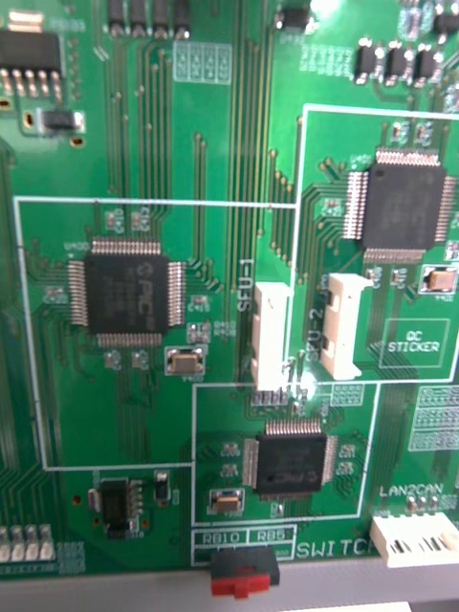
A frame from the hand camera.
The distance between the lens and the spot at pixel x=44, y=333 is 5 centimetres.
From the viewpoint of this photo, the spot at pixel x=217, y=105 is 4 centimetres away.
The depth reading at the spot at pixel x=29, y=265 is 4 centimetres.
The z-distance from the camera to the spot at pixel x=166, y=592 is 6 centimetres.
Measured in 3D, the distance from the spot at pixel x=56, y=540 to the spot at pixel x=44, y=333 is 3 centimetres.
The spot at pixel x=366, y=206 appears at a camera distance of 5 centimetres.
